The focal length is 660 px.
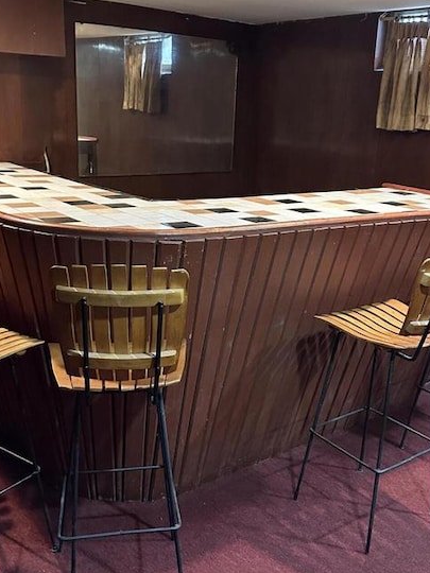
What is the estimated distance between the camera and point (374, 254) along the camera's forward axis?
2.62 meters

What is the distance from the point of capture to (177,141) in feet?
16.2

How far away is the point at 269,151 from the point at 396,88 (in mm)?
1275

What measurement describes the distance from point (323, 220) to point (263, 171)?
288 cm

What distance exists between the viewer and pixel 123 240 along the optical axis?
2043mm

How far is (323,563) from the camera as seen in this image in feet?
7.70

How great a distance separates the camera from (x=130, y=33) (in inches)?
175

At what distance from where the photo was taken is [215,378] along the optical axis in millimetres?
2507

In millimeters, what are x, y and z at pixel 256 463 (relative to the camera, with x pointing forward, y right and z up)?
(2937, 185, -788)

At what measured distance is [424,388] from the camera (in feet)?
12.2

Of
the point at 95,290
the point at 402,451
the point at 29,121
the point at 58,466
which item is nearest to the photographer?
the point at 95,290

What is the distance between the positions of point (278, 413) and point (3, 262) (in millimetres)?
1340

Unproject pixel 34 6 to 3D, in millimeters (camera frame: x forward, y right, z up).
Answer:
(3743, -1033, 1602)

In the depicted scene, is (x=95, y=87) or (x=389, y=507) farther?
(x=95, y=87)

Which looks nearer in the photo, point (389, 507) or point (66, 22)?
point (389, 507)

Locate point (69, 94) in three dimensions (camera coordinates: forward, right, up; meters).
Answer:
(4.22, -0.94, 1.24)

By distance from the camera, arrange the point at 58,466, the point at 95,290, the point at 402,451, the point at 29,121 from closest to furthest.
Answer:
the point at 95,290 < the point at 58,466 < the point at 402,451 < the point at 29,121

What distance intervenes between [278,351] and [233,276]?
1.65 ft

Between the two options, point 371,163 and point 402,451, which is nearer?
point 402,451

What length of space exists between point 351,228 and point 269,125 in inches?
110

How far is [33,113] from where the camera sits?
4081mm

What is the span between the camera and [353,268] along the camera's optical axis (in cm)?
260

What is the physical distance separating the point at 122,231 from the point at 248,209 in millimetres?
691
